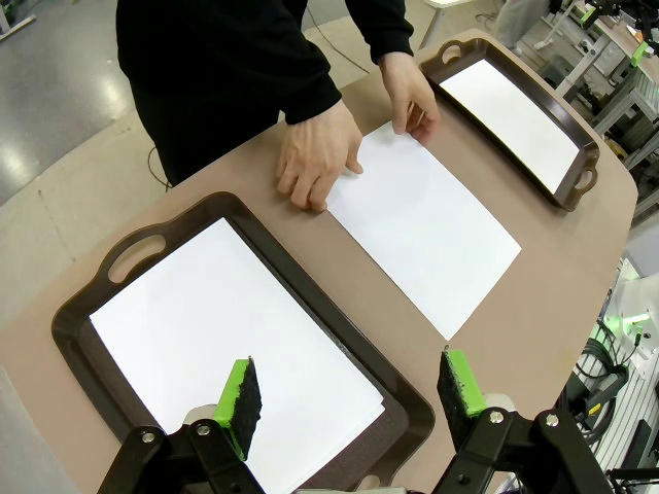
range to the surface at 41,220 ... 1.216 metres
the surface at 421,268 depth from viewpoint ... 0.492 metres
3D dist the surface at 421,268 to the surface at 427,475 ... 0.273 metres
